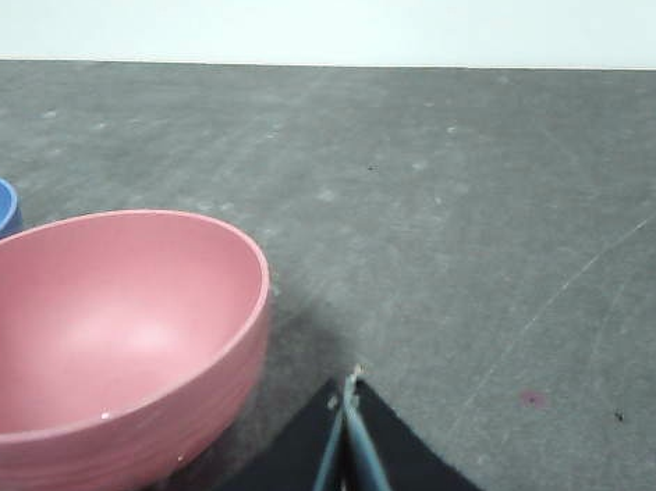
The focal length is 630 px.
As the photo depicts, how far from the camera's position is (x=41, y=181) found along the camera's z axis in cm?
53.0

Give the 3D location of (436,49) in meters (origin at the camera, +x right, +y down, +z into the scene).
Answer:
(0.126, -0.228, 0.738)

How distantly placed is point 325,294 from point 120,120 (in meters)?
0.381

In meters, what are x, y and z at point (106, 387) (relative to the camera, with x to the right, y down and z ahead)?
(-0.106, 0.068, 0.301)

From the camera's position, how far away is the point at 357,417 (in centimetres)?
10.7

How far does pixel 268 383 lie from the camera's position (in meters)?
0.309

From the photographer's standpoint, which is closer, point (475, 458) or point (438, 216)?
point (475, 458)

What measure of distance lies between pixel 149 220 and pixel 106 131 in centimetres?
34.8

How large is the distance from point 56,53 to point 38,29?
3.5 cm

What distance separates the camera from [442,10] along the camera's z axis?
716 mm

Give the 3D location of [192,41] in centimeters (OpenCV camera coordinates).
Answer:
(-16.9, -25.7, 80.8)

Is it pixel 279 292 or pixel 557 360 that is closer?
pixel 557 360

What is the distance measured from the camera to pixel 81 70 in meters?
0.815

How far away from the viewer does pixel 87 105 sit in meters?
0.695

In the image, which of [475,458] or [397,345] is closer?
[475,458]

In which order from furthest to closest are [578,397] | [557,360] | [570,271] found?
[570,271]
[557,360]
[578,397]

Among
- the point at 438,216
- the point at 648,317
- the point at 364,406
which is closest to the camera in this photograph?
the point at 364,406

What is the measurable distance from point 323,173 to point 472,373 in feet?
0.834

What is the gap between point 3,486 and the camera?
201 mm

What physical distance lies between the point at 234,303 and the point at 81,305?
81mm

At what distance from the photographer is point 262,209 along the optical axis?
0.465 metres

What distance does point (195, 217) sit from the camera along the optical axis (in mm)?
306

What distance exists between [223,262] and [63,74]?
0.620 m
